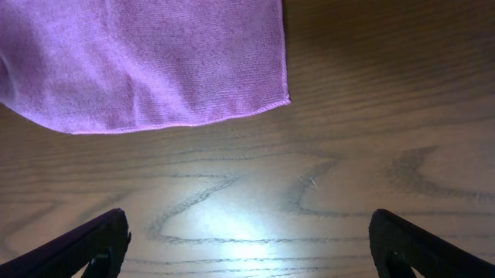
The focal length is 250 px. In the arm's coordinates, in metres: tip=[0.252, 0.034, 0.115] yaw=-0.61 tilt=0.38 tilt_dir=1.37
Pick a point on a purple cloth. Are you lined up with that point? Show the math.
Purple cloth: pixel (119, 66)
Spot straight below the gripper: (268, 165)
Offset right in the image ≈ -0.133 m
Offset up in the image ≈ 0.088 m
Image right, in the arm's axes = (cos(yaw), sin(yaw)) = (cos(-0.61), sin(-0.61)) = (0.820, -0.573)
Image up, in the arm's axes = (-sin(yaw), cos(yaw)) = (0.573, 0.820)
Move = offset right · image right + offset up · image up = -0.133 · (0.820, -0.573) + 0.088 · (0.573, 0.820) = (-0.059, 0.148) m
Goal = tip + move = (0.252, 0.034) + (-0.059, 0.148) = (0.193, 0.182) m
Length of the move = √((-0.059)² + 0.148²) = 0.159 m
Lined up (within 0.02 m)? 0.159 ≥ 0.02, so no
